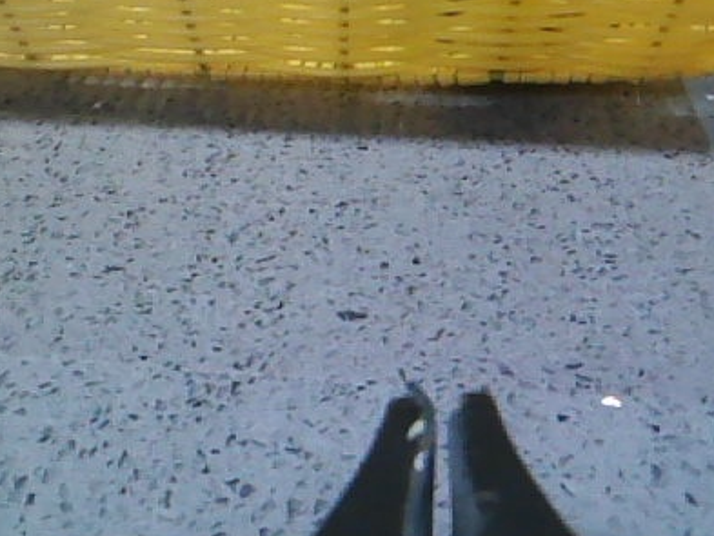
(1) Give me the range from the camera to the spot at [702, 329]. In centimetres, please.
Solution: Approximately 18.8 centimetres.
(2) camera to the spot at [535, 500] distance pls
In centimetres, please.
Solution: Approximately 8.7 centimetres.
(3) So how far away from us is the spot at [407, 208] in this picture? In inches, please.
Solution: Approximately 8.7 inches.
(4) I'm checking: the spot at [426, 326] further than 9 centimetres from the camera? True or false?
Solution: True.
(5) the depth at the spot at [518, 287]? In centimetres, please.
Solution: Approximately 19.9 centimetres.
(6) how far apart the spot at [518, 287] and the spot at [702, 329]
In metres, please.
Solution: Approximately 0.041 metres.
